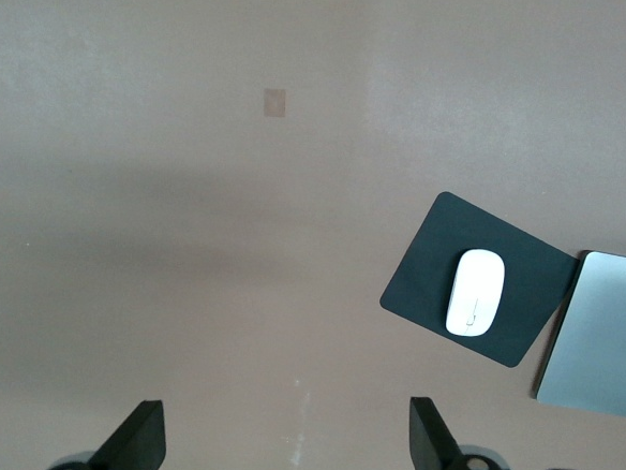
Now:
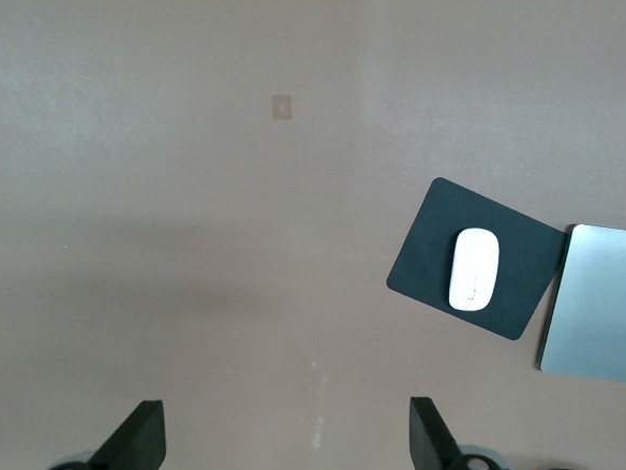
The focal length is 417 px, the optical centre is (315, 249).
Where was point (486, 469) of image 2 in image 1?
on the gripper
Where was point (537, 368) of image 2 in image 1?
[533, 397]
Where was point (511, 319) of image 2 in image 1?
[511, 346]
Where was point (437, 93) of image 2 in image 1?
[451, 98]
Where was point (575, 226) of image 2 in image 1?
[588, 253]
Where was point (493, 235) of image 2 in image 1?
[499, 258]
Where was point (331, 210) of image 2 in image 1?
[324, 221]
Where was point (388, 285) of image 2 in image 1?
[381, 304]
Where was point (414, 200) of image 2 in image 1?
[416, 214]
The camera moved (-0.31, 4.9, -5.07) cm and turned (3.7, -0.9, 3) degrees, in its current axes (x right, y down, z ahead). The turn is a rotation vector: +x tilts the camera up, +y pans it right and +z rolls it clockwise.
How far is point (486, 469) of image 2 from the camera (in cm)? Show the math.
Same point in image 1: it moves with the camera, so can't triangulate
Depth ≈ 10.1 cm
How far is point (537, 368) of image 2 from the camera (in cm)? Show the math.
Same point in image 1: (533, 397)
Lens distortion: small
Corrected for the turn = (533, 397) rotated by (-3.7, 0.9, -3) degrees = (555, 417)
Shift in y = 417 - 368 = 49 px
Pixels from centre = 417 - 249 = 168 px
Depth = (focal length · move down - pixels from centre · move ahead) / shift = (417 · 4.9 - 168 · (-5.07)) / 49 = (2043.3 - (-851.76)) / 49 = 2895.06 / 49 = 59.1 cm
